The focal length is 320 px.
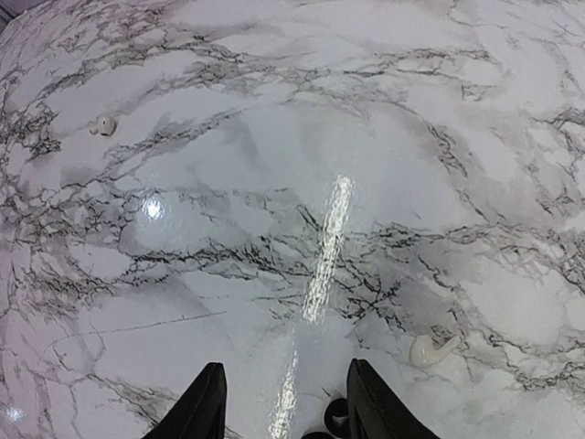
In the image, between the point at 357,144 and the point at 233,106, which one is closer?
the point at 357,144

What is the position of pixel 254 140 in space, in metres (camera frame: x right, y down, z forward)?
(-0.021, -0.053, 0.213)

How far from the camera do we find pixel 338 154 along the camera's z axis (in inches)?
7.82

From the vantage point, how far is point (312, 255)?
0.613 feet

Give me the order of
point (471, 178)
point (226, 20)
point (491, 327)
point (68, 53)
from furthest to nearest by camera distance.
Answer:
1. point (68, 53)
2. point (226, 20)
3. point (471, 178)
4. point (491, 327)

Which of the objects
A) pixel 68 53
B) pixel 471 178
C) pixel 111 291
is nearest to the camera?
pixel 471 178

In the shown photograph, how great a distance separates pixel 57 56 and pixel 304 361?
472 mm

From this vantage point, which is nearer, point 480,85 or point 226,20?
point 480,85

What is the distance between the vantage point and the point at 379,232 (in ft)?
0.596

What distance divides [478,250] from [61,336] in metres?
0.323

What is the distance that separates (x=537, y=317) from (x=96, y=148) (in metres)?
0.367

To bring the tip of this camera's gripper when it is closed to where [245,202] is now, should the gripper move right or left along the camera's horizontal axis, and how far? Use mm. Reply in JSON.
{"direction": "left", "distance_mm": 27}

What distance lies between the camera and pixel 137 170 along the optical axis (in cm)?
22.9

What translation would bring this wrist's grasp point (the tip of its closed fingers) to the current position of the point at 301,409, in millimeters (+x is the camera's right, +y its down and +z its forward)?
(9, 63, 71)

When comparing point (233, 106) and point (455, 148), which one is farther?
point (233, 106)

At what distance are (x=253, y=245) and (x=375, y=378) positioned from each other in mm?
128

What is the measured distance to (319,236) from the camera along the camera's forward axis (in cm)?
18.8

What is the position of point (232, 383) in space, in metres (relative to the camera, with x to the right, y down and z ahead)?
(-0.033, 0.104, 0.177)

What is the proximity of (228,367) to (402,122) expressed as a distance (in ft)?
0.639

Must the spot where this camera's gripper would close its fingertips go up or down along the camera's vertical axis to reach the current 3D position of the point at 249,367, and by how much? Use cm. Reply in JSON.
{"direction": "down", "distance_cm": 4.0}

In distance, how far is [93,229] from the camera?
226 mm

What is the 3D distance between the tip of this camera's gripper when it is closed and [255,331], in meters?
0.092

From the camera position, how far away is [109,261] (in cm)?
21.6

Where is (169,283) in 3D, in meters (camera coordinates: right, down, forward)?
(-0.078, 0.045, 0.201)

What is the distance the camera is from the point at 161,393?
0.601ft

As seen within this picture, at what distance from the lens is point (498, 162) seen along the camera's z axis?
6.90 inches

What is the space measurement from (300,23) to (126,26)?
0.705ft
